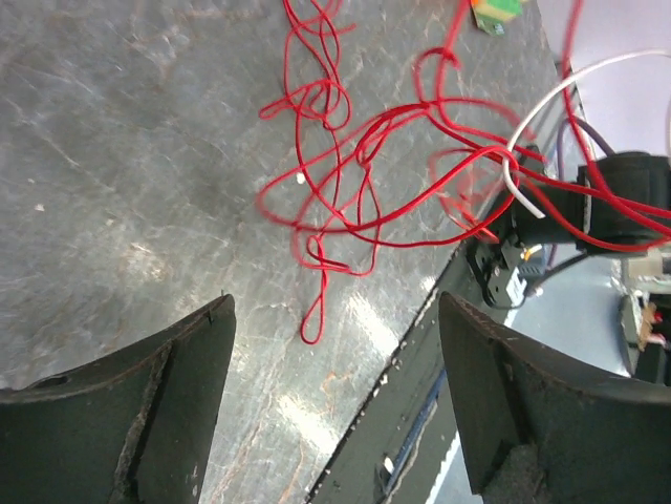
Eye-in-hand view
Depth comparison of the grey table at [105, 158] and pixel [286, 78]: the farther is pixel [286, 78].
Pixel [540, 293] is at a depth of 19.5 inches.
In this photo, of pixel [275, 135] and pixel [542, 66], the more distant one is pixel [542, 66].
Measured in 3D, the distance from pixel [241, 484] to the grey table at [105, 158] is 7.2 inches.
